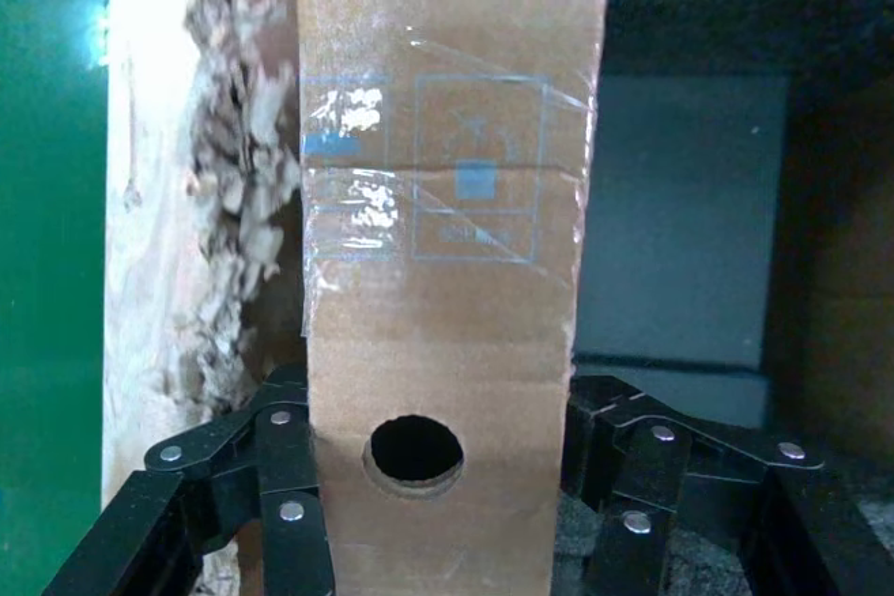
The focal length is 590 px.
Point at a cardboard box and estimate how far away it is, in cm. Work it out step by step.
Location: (449, 87)
Endpoints: (308, 305), (574, 305)
Apparent size = 574 − 308 = 266 px
Real size ≈ 5.1 cm
Depth = focal length × real size ÷ apparent size = 590 × 5.1 ÷ 266 = 11.3 cm
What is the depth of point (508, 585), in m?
0.128
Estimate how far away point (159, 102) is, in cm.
16.3
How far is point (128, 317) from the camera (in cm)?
17.4
